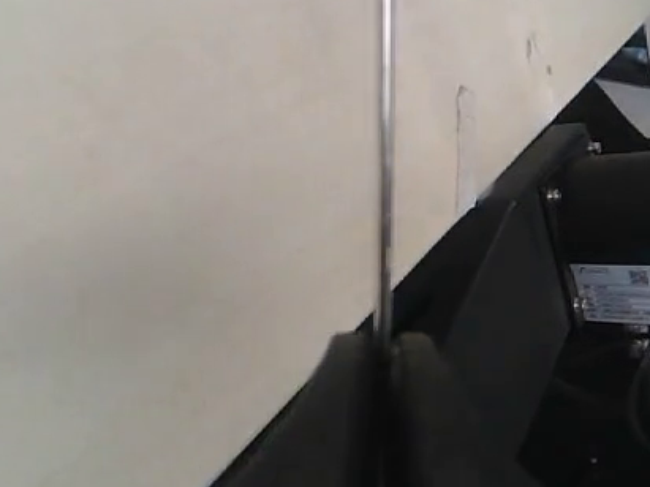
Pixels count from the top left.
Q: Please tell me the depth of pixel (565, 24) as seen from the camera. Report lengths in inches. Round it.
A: Roughly 21 in from the viewpoint.
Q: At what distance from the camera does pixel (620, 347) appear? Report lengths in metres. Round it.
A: Roughly 0.46 m.
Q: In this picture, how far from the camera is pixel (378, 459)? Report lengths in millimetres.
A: About 110 mm from the camera.
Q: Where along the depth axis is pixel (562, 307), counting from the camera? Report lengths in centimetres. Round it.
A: It's about 44 cm away.
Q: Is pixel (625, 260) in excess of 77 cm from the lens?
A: nope
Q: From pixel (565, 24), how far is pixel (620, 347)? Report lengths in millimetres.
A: 227 mm or so.
